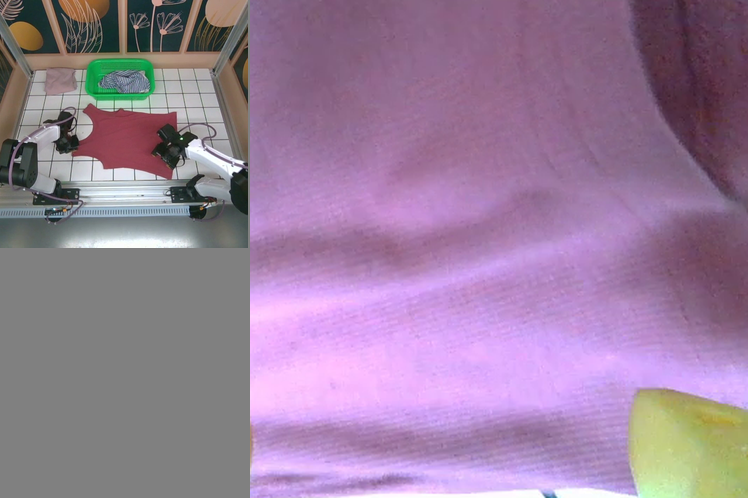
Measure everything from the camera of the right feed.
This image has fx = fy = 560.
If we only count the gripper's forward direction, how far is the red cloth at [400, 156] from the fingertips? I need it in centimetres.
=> Ignoring sideways offset, the red cloth at [400, 156] is ahead of the fingertips along the tool axis by 3.8 cm.
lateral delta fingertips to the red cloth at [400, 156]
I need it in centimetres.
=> Lining my fingers up with the red cloth at [400, 156] takes a sideways move of 0.7 cm left.
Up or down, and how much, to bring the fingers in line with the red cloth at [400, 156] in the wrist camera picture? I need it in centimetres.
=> To line the gripper up with the red cloth at [400, 156] in its own frame, it must move 3.3 cm up.
